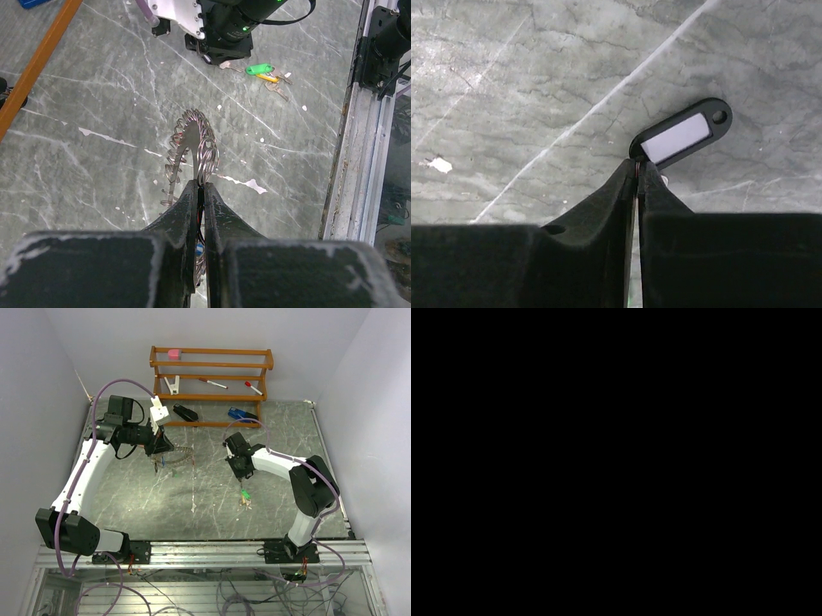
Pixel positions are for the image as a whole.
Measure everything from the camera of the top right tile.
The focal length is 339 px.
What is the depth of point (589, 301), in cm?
4.9
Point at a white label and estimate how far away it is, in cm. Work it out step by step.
Position in the image: (681, 134)
Edge pixels: (646, 155), (706, 123)
Apparent size = √((706 - 646)² + (155 - 123)²) = 68 px
Physical size ≈ 3.0 cm
Distance = focal length × physical size / apparent size = 339 × 3.0 / 68 = 15.0 cm
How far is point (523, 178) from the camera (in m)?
0.15
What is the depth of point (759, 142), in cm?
16.0
